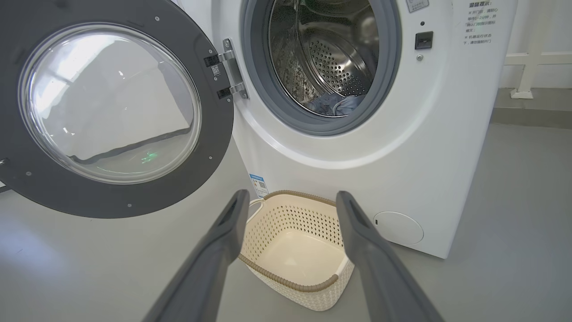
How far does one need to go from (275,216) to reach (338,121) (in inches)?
12.41

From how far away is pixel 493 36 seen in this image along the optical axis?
23.9 centimetres

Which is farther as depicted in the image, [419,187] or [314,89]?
[314,89]

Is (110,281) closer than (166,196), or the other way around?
(166,196)

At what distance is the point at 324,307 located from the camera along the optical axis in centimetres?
41.0

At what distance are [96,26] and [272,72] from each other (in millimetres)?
333

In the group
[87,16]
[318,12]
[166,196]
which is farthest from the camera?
[318,12]

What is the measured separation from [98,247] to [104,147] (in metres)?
0.60

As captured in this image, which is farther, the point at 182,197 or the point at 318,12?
the point at 318,12

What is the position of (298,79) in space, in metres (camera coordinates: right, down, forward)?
(0.037, -0.242, 0.675)

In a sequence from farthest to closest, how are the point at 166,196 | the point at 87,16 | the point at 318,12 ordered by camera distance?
the point at 318,12 → the point at 166,196 → the point at 87,16

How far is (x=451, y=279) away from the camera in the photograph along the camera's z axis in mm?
431

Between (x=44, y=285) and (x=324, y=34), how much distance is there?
1180mm

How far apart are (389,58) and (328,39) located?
1.284 ft

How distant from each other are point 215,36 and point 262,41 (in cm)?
10.2

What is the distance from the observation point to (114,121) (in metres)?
0.39

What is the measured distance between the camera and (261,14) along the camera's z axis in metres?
0.44

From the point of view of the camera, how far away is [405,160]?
15.09 inches

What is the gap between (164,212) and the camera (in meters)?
0.84

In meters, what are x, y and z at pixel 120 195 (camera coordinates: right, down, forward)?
(-0.326, 0.071, 0.428)

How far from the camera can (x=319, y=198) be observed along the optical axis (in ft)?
1.76

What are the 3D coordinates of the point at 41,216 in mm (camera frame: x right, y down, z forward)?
(-1222, 287, 1036)

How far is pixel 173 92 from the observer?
0.43 metres
